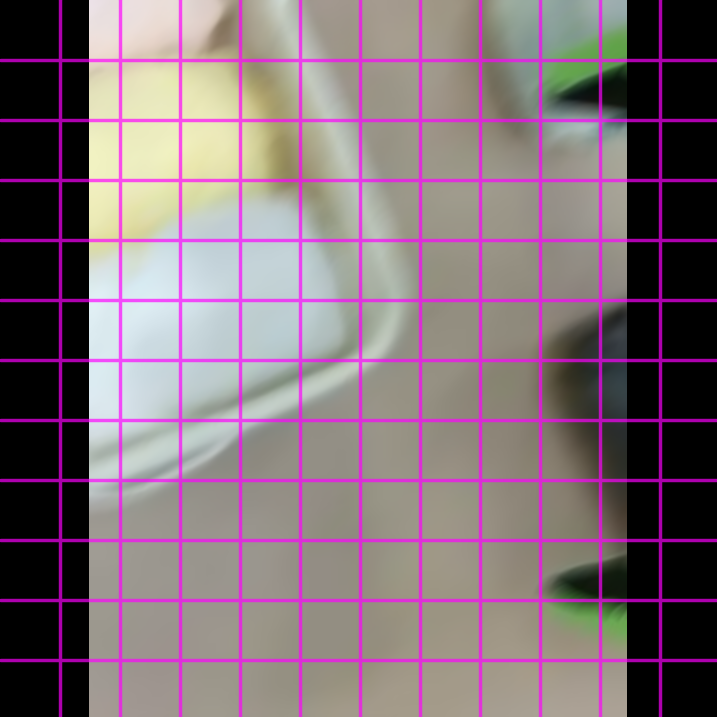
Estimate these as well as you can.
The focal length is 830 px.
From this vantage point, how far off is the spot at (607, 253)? About 18.2 inches
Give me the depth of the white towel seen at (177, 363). About 12.2 inches
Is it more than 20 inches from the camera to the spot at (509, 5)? No
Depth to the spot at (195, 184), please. About 13.1 inches
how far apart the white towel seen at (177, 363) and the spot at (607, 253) About 10.6 inches
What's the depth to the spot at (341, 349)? About 12.8 inches
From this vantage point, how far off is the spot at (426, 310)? About 17.0 inches
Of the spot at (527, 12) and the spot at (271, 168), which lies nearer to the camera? The spot at (271, 168)
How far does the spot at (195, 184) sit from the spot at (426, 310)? About 5.9 inches
